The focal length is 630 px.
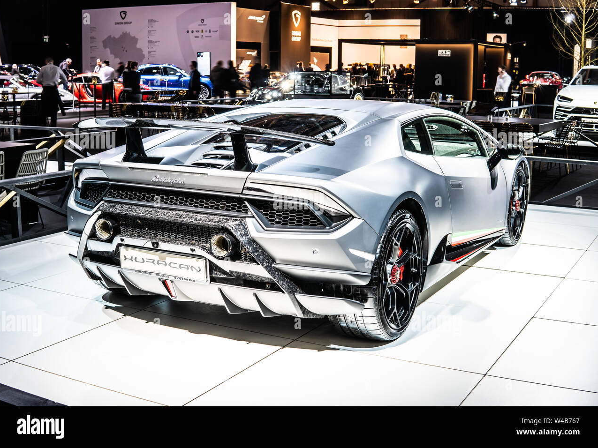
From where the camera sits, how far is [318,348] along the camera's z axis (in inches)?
144

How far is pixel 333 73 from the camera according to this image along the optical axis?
16.6m

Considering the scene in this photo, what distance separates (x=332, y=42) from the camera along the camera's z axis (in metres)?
36.3

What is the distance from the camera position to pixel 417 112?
4.31 metres

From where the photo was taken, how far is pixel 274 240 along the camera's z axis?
3.23m

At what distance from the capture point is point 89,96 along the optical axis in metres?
24.6

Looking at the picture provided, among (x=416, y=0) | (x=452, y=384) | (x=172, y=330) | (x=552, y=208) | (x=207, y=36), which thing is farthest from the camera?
(x=416, y=0)

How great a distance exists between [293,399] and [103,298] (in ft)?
6.54

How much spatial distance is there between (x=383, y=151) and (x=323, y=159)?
464 mm

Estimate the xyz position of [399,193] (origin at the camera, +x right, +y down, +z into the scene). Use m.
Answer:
(0.57, -0.17, 3.56)

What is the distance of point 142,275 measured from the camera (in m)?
3.59

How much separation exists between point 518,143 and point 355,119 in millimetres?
8183

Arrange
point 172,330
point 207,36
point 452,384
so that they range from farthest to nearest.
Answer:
point 207,36 > point 172,330 > point 452,384

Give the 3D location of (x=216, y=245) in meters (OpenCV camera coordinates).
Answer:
(-0.44, 0.11, 3.34)

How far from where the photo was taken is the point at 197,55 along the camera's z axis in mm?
25558

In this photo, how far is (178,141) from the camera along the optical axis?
417 cm

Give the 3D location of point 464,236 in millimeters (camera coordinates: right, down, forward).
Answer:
(1174, 92, 4454)

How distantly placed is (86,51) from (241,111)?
89.2 ft

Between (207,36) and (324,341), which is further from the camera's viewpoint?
(207,36)

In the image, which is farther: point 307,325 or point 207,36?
point 207,36

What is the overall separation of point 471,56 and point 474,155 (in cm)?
1889

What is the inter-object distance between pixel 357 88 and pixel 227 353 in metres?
14.8
